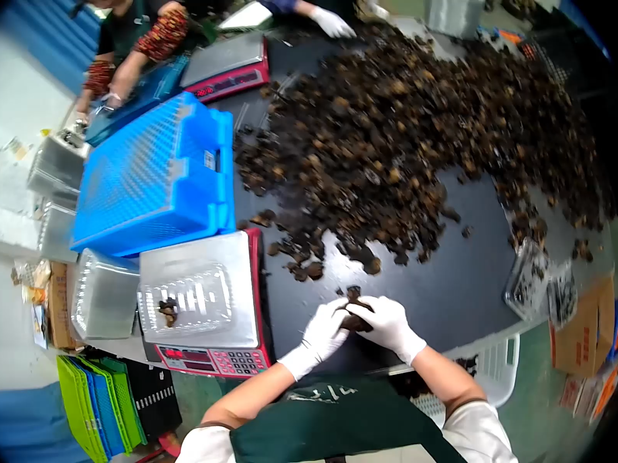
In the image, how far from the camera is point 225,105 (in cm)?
65.9

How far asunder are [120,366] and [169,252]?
106.6cm

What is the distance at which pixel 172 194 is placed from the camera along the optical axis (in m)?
0.417

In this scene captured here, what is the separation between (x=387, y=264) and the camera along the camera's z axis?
476 millimetres

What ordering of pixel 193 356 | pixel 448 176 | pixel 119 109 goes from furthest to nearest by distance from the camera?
pixel 119 109, pixel 448 176, pixel 193 356

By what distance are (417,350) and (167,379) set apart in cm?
152.6

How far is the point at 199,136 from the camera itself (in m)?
0.529

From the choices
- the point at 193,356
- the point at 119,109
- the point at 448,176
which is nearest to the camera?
the point at 193,356

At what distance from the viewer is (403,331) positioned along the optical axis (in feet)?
1.238

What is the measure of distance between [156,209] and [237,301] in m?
0.254

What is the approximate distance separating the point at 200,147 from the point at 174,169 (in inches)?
5.25

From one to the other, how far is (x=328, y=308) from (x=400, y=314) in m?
0.137

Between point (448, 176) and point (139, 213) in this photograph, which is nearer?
point (139, 213)

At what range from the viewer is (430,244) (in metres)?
0.455

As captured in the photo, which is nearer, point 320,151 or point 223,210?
point 320,151

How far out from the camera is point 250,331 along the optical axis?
0.385 metres

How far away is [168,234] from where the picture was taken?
20.18 inches

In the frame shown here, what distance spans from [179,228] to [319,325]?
1.263 feet

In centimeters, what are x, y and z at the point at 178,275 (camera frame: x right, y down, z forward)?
(-27.1, 9.2, 43.5)

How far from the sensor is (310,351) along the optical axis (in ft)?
1.301

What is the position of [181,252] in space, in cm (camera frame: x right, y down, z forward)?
(-26.5, 4.4, 44.2)

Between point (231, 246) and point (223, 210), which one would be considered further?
point (223, 210)

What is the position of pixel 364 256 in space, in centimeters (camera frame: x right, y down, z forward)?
(11.3, 5.0, 47.6)
